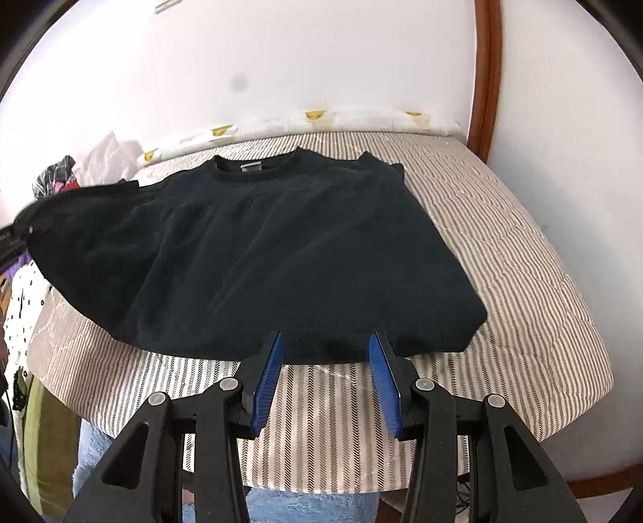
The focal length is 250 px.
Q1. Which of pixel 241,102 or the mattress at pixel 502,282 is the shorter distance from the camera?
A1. the mattress at pixel 502,282

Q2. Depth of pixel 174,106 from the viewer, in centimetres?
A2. 46.1 centimetres

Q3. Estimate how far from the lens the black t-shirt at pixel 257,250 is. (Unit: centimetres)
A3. 21.8 centimetres

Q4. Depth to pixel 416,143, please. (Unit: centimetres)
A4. 47.0 centimetres

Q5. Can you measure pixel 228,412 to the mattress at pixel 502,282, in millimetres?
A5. 280 millimetres

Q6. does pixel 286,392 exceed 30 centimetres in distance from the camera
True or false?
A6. false

